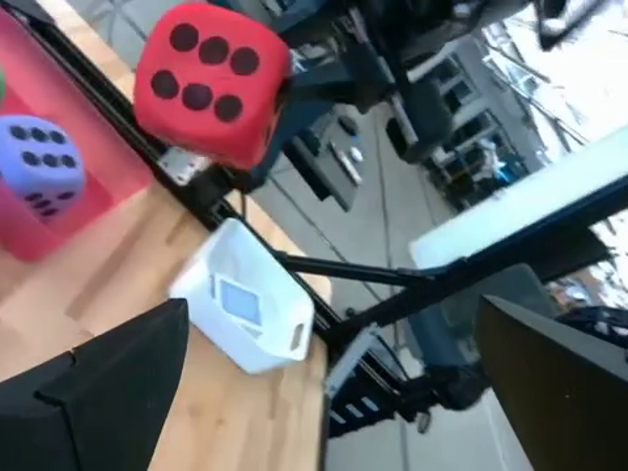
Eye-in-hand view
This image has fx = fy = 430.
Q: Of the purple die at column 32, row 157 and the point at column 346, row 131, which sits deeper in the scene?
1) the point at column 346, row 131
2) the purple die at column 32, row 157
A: 1
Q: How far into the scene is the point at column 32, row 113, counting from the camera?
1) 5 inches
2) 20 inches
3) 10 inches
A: 2
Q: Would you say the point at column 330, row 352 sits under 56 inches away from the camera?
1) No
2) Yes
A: 2
